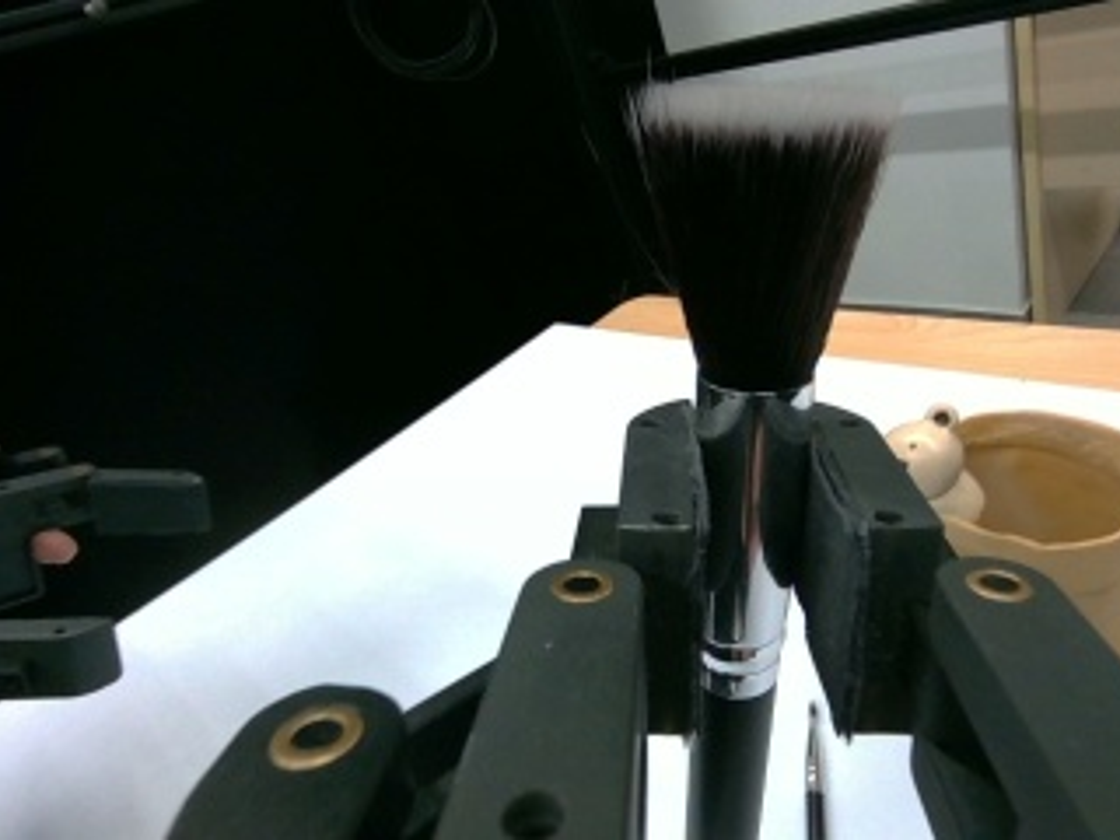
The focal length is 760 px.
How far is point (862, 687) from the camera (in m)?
0.078
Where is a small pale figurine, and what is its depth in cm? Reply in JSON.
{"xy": [922, 442], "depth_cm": 23.3}
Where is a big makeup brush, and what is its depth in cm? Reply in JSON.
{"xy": [764, 187], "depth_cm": 6.8}
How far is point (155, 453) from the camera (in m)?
1.154
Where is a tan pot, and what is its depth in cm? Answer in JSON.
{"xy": [1069, 474], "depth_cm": 26.7}
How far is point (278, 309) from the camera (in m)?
1.257
